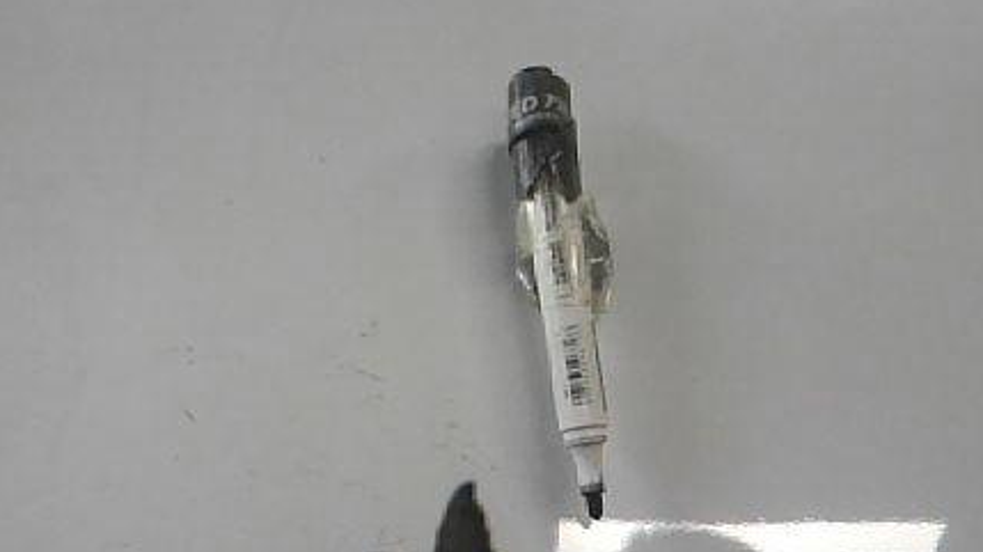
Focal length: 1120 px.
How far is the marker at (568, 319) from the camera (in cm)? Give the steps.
Actual size ≈ 13.3 cm
Edges: (548, 70), (585, 511)
Size in pixels = √((585 − 548)² + (511 − 70)²) = 443 px
Distance from the camera = focal length × actual size / size in pixels = 1120 × 13.3 / 443 = 33.6 cm
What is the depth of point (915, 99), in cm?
35.9
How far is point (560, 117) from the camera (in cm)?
33.4
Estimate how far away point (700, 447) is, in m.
0.340
